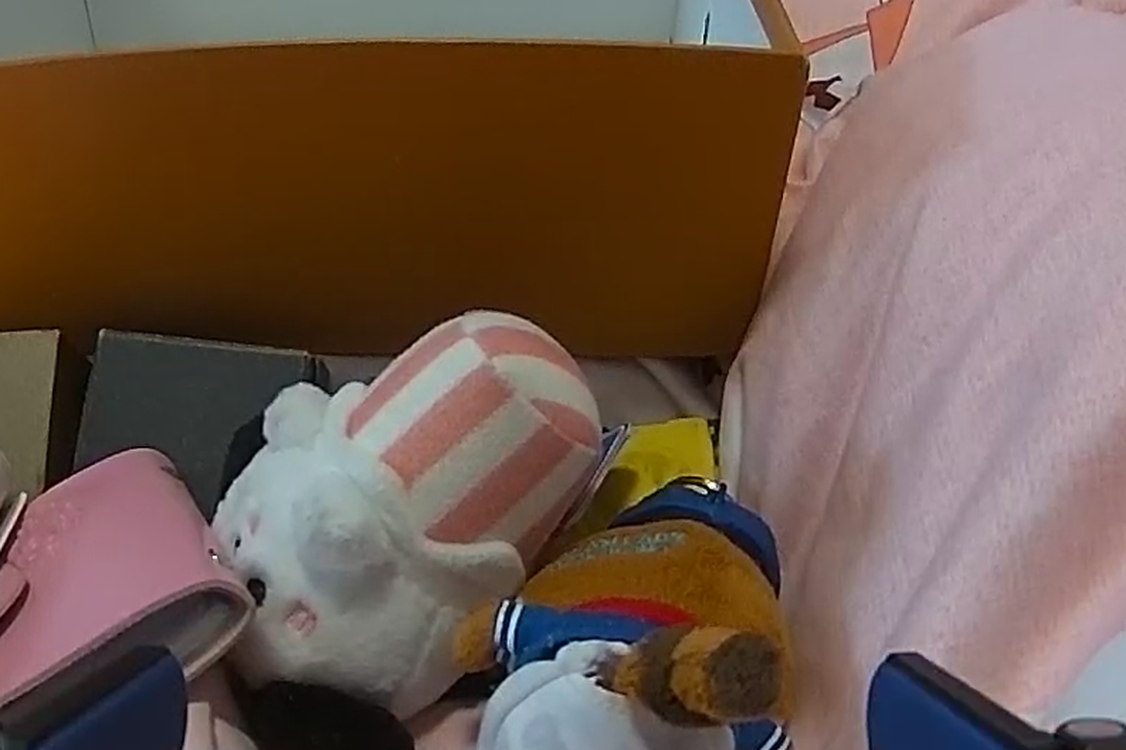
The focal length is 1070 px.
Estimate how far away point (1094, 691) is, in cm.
17.9
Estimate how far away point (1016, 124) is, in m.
0.281
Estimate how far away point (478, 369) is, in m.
0.245
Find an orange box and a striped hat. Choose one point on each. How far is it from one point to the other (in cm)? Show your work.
Orange box: at (332, 94), depth ≈ 29.2 cm
Striped hat: at (481, 420), depth ≈ 24.3 cm
Difference in the image plane ≈ 10.3 cm
Depth difference = 29.2 − 24.3 = 4.9 cm
Total distance = √(difference in the image plane² + depth difference²) = √(10.3² + 4.9²) = 11.4 cm
